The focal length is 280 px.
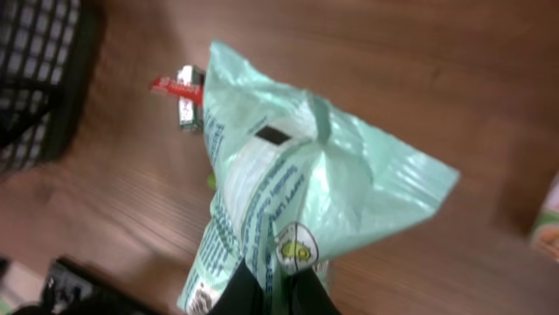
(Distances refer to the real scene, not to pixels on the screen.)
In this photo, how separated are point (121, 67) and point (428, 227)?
571 millimetres

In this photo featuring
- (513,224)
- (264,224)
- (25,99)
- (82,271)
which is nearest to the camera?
(264,224)

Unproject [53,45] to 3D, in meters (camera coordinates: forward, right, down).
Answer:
(0.470, -0.374, -0.187)

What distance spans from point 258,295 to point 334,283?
0.376 meters

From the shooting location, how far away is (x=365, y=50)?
404 mm

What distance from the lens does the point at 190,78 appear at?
447 millimetres

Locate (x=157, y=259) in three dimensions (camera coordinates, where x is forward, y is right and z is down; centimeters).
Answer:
(48.6, -20.6, 17.7)

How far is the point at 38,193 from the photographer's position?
568mm

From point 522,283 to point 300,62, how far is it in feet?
1.338

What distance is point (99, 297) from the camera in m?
0.483

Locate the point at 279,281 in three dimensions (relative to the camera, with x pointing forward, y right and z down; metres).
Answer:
(0.072, 0.001, 0.032)

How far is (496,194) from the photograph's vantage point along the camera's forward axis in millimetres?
354

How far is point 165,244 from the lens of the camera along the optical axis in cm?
48.3

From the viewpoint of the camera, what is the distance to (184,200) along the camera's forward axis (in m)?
0.474

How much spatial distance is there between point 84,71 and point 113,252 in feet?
1.141

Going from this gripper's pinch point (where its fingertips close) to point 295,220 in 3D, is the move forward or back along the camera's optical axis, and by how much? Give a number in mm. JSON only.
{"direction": "back", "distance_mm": 22}

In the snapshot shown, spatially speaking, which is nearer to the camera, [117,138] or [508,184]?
[508,184]

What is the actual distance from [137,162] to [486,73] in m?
0.550

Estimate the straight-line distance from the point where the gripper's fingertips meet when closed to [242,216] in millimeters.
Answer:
30

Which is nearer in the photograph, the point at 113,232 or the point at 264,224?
the point at 264,224

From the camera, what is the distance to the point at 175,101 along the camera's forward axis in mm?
485

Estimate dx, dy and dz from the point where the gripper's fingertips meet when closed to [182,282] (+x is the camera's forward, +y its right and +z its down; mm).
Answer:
(376, -157, 175)

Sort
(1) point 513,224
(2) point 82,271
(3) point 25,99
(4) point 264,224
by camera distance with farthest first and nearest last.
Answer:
(2) point 82,271 → (3) point 25,99 → (1) point 513,224 → (4) point 264,224

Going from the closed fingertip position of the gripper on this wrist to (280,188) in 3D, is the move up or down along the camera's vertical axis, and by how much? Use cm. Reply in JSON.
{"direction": "up", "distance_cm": 2.7}

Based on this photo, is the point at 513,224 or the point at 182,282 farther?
the point at 182,282

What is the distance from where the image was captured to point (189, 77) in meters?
0.447

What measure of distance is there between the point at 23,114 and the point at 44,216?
0.222 m
